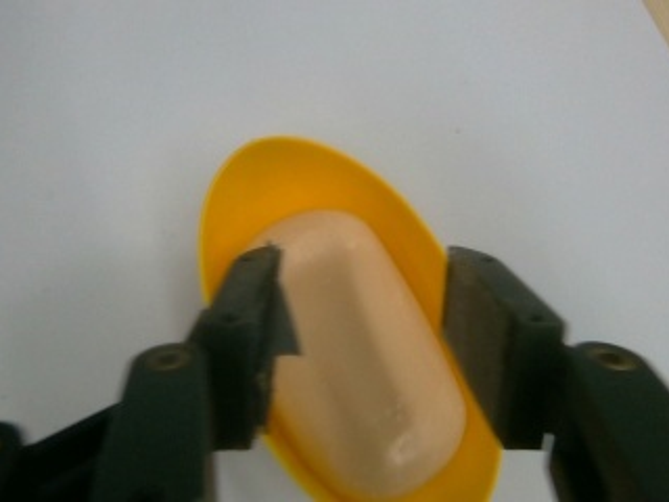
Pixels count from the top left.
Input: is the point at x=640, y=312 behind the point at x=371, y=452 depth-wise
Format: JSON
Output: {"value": true}
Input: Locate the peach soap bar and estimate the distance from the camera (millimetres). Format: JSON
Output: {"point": [371, 354], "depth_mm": 165}
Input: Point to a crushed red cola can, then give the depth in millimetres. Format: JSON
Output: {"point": null, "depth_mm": null}
